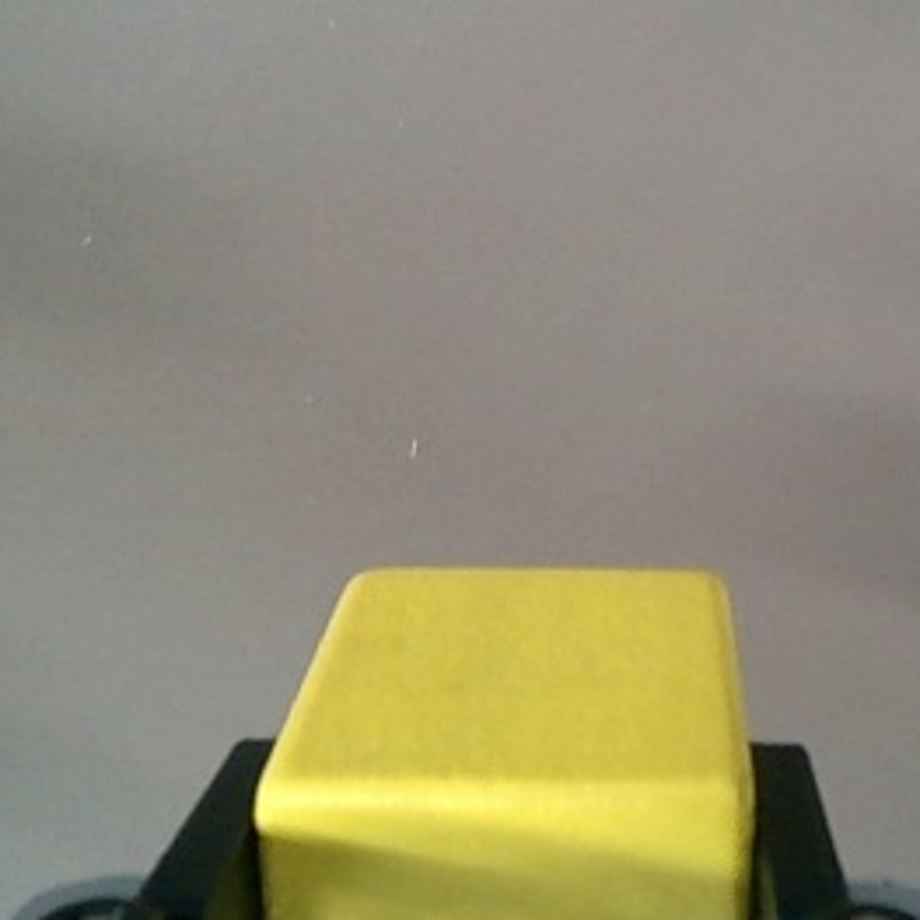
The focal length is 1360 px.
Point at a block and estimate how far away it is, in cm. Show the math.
Position in the image: (501, 760)
Opposite edges: (260, 864), (750, 864)
Span in pixels = 750 - 260 = 490 px
Actual span ~ 4.8 cm
Distance = focal length * actual span / span in pixels = 1360 * 4.8 / 490 = 13.3 cm
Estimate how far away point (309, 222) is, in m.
0.447
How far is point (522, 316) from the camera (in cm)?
44.9
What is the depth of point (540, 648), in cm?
15.7
